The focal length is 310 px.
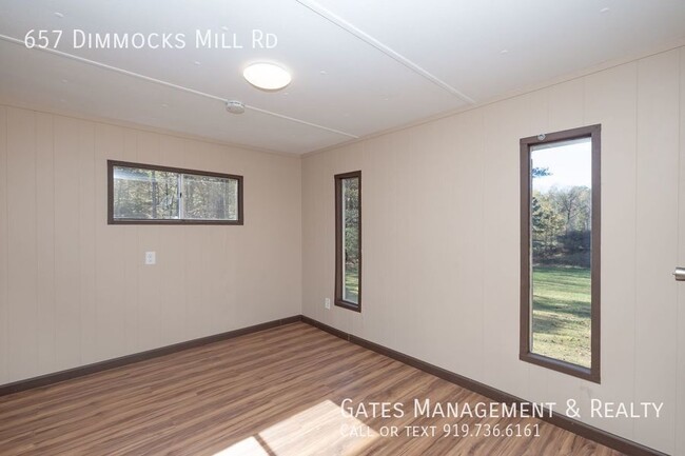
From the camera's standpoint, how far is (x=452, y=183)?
9.55 ft

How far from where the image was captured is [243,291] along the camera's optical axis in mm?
4188

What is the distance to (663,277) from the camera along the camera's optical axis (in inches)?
73.7

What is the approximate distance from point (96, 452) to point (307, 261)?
10.0 ft

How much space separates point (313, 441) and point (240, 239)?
2684 mm

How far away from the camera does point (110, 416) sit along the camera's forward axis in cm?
239

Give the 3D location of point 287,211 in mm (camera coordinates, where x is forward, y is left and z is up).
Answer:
(4656, 832, 254)

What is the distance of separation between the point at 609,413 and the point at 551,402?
335mm

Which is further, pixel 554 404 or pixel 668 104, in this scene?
pixel 554 404

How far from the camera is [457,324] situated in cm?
288

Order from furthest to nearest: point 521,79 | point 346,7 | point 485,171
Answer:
point 485,171, point 521,79, point 346,7

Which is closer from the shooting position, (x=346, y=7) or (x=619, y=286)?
(x=346, y=7)

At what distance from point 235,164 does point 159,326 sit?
7.05 ft

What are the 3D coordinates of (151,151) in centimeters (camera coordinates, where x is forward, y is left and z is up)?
(343, 212, 85)

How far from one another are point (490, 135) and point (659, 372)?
1.96 m

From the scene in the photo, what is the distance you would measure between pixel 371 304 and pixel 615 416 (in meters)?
2.25

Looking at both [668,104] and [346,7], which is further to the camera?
[668,104]

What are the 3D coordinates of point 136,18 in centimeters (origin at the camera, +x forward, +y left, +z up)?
(162, 108, 110)

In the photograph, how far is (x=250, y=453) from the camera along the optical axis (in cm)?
201

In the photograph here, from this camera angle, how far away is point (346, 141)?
155 inches

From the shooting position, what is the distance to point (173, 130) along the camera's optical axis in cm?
347

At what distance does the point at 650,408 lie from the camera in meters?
1.92

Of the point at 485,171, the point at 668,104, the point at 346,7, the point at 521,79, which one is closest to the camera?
the point at 346,7
